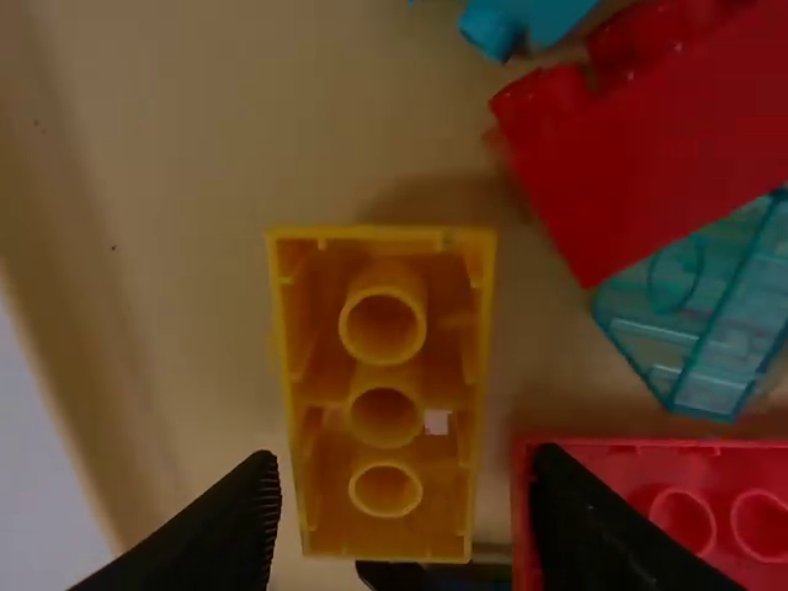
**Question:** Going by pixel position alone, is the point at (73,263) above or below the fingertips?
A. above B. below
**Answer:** A

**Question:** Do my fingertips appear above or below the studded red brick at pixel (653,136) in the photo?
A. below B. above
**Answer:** A

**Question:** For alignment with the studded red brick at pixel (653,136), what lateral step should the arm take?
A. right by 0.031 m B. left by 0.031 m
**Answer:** A

